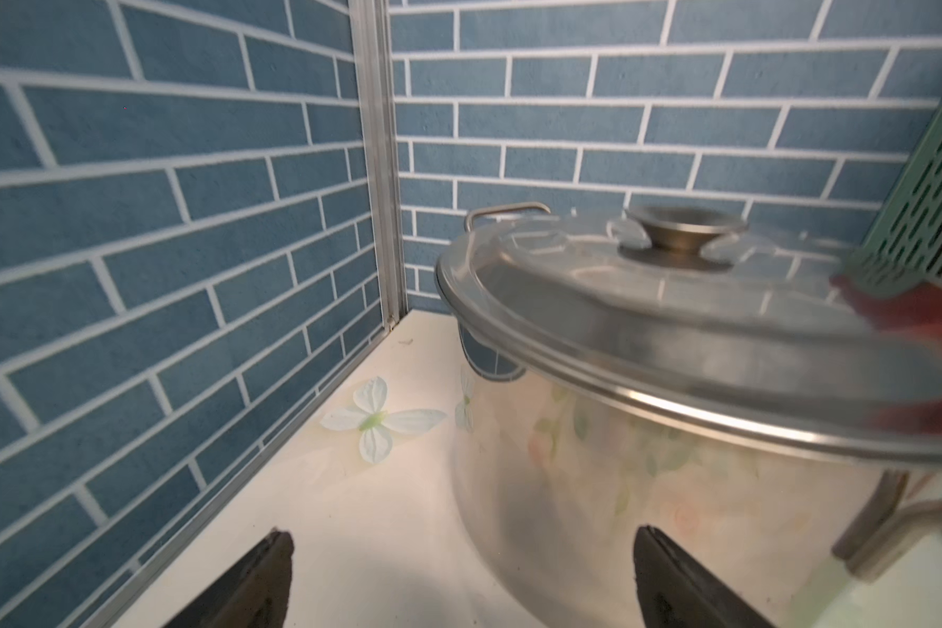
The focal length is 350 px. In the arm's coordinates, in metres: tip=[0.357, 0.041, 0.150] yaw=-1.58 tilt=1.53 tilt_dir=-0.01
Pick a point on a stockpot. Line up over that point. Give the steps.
Stockpot: pixel (743, 418)
Spot straight below the gripper: below the image
Gap right in the image ≈ 0.078 m
Gap up in the image ≈ 0.018 m
Image right, in the arm's axes = (cos(yaw), sin(yaw)) = (cos(-1.58), sin(-1.58)) = (-0.009, -1.000)
Image up, in the arm's axes = (-sin(yaw), cos(yaw)) = (1.000, -0.009)
Move = gap right × image right + gap up × image up = 0.078 × (-0.009, -1.000) + 0.018 × (1.000, -0.009) = (0.017, -0.078) m
Target = tip + move = (0.357, 0.041) + (0.017, -0.078) = (0.374, -0.037) m
Length of the move = √(0.017² + (-0.078)²) = 0.080 m
Lined up before the move (within 0.02 m)? 0.080 ≥ 0.02, so no
